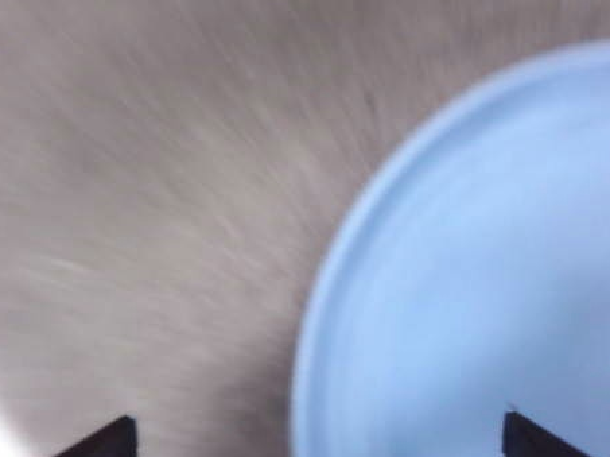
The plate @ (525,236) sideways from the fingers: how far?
right: 0.061 meters

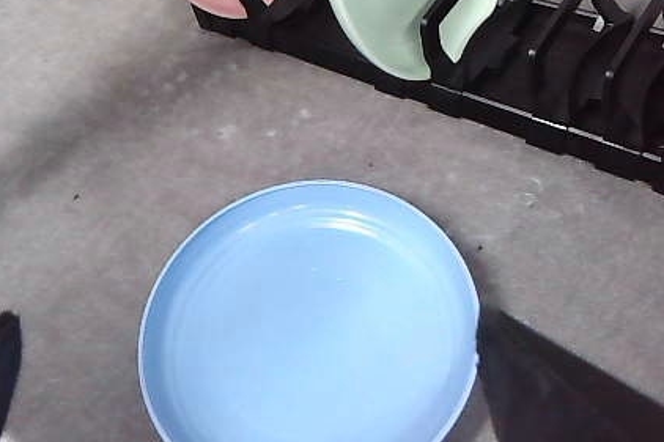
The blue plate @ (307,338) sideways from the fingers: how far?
right: 0.035 meters

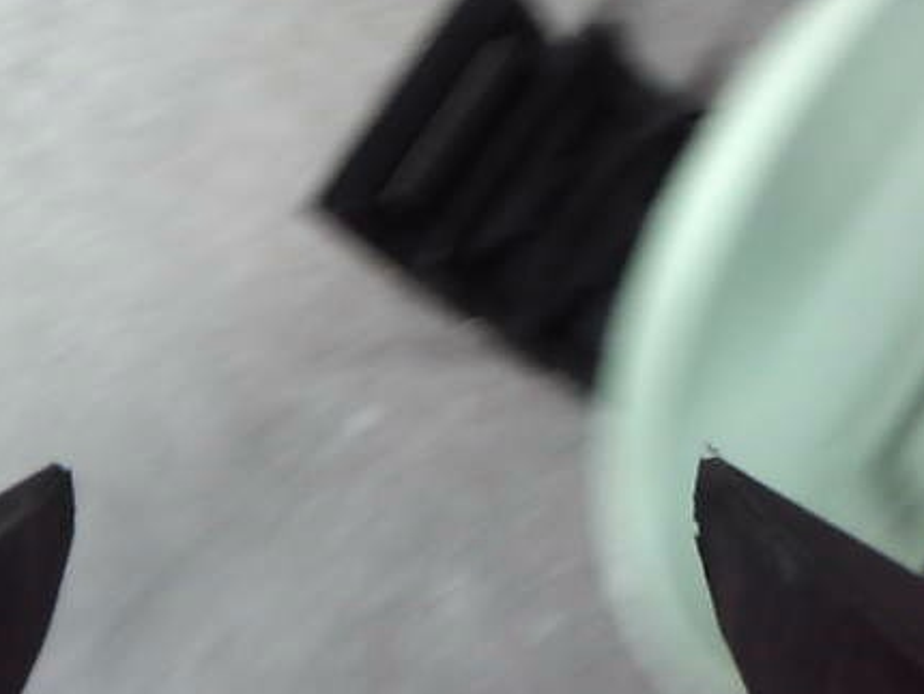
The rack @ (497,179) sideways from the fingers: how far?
right: 0.042 meters

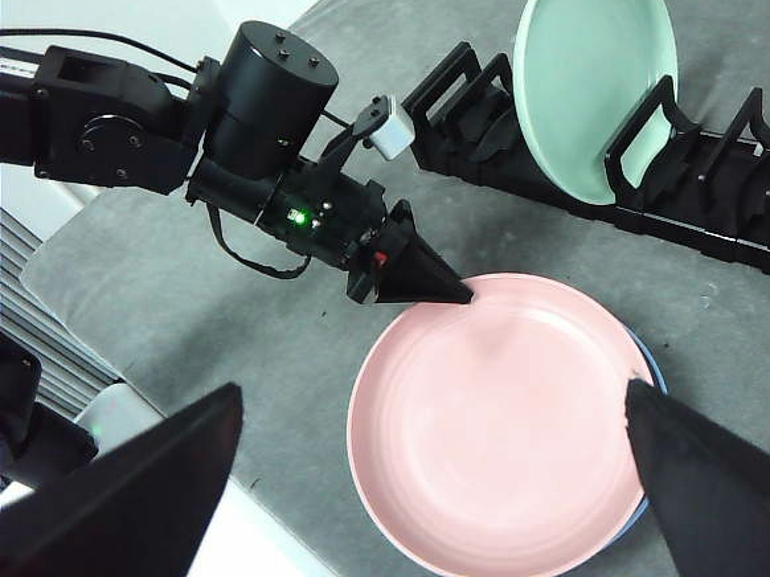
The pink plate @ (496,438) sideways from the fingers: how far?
right: 0.044 meters

